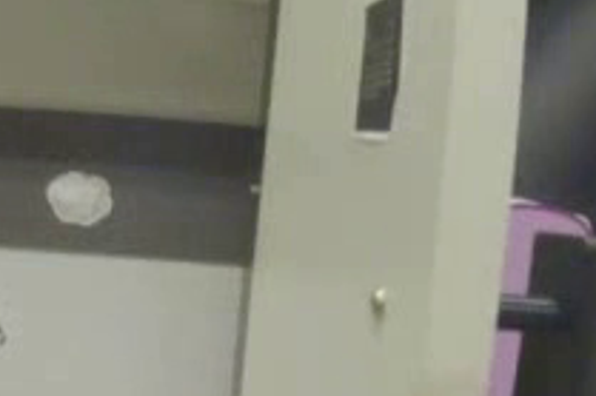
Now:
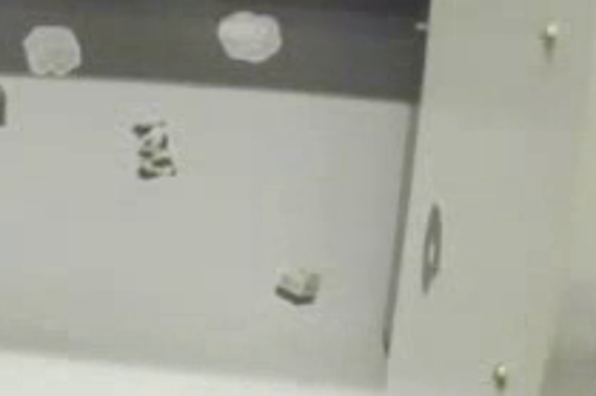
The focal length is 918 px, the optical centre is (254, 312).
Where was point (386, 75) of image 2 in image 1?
[217, 238]
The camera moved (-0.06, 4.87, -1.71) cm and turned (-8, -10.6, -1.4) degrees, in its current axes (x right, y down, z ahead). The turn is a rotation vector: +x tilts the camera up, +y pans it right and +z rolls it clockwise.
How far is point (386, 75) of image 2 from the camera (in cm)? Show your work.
Same point in image 1: (217, 238)
Lens distortion: too large to triangulate
Depth ≈ 69.8 cm
